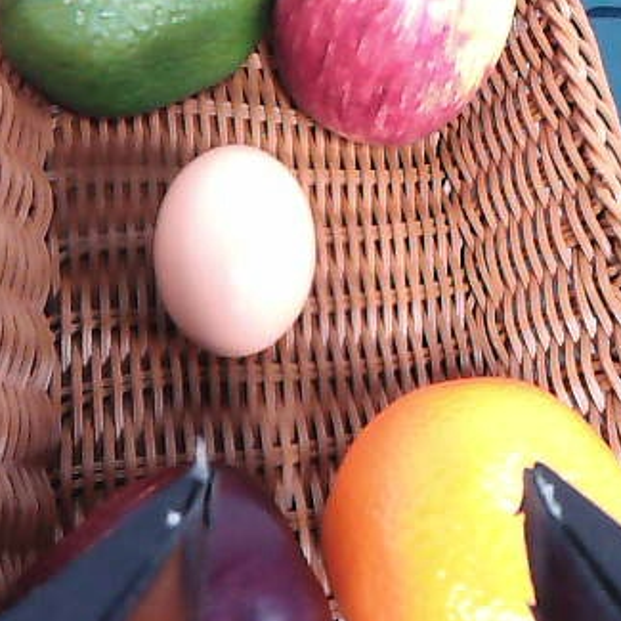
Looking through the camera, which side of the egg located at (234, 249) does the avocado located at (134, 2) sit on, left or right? left
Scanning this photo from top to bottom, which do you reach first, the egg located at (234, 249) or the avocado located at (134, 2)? the avocado
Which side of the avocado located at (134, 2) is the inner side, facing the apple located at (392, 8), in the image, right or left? right
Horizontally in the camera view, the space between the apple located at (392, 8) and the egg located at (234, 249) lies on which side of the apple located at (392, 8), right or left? left
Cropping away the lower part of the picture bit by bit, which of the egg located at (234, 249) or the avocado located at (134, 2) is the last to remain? the avocado
